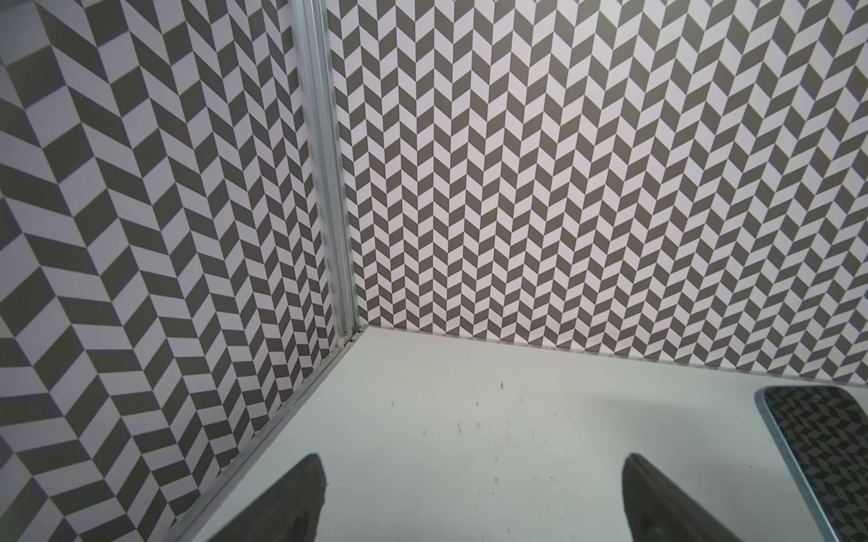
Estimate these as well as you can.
Prompt: how much to nudge the hand left or right for the phone located at (815, 418)
Roughly is fine. Reply in plain English.
Response: 24 cm to the right or so.

Prompt: I need the approach-axis distance from the fingertips to the phone located at (815, 418). Roughly is fine. Reply in plain English.
Response: The phone located at (815, 418): 9 cm.

